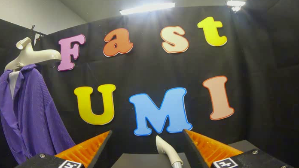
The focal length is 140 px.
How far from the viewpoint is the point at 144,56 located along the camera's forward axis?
0.912m

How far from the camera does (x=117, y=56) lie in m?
0.940

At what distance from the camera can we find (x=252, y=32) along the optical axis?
60.9 centimetres

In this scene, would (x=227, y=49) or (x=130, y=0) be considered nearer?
(x=227, y=49)

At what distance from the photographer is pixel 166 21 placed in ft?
3.122

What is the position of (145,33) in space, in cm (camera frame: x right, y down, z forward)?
(-2.9, -41.5, 95.2)

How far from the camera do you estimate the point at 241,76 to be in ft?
2.367

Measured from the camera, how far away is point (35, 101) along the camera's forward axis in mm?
313

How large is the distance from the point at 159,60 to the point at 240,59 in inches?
20.58

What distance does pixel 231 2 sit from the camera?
2.256m

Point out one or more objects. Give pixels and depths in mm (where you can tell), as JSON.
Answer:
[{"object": "cream hanger", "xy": [31, 55]}, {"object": "purple shirt", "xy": [33, 114], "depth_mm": 304}]

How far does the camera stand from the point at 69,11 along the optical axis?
7.495ft

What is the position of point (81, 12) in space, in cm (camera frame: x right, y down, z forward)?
(-160.1, -188.9, 262.1)

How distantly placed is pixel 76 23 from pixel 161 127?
3142 mm

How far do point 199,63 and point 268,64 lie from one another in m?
0.428

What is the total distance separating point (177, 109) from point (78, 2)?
299.4 cm

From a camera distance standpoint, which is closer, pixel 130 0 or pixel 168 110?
pixel 168 110

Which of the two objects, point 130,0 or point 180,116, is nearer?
point 180,116
